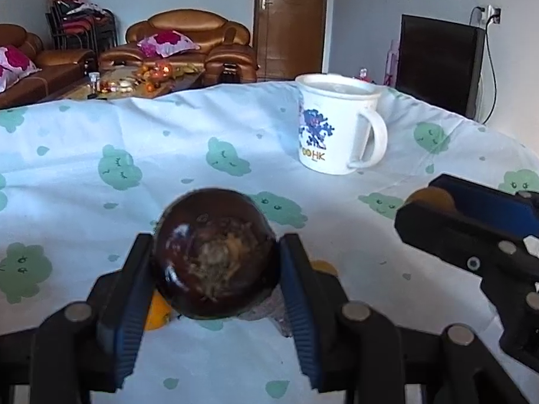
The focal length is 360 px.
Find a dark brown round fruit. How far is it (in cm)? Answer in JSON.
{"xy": [216, 260], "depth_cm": 10.2}
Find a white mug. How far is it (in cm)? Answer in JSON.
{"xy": [337, 107], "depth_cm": 35.3}
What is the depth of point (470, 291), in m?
0.209
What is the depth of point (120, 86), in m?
1.957
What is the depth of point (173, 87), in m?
2.067
